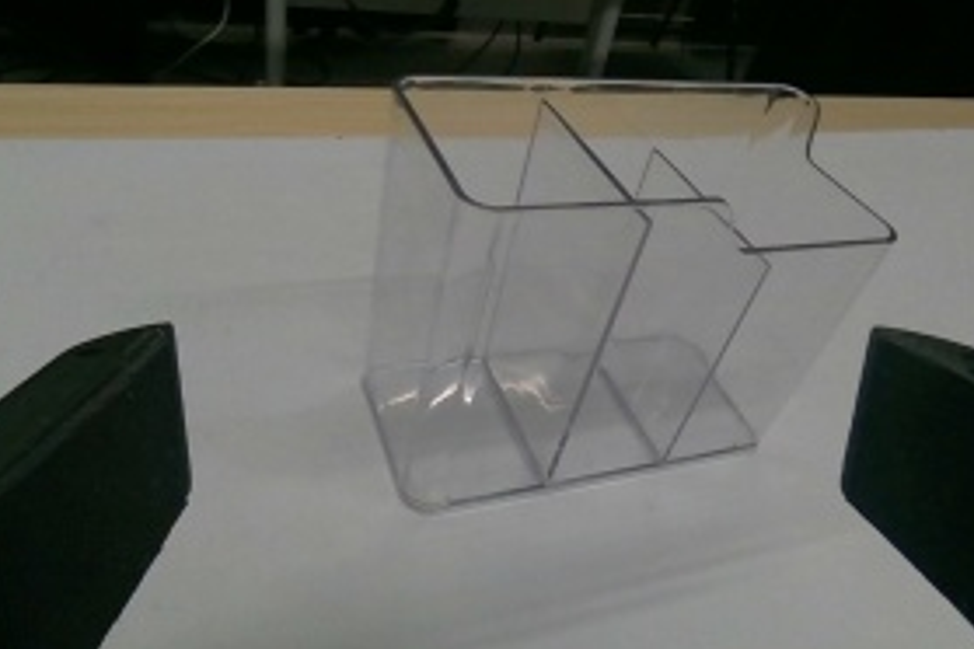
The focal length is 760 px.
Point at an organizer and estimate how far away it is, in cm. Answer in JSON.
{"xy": [630, 256], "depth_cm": 18.2}
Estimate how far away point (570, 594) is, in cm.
20.7
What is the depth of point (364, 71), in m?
1.882
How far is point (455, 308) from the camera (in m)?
0.184
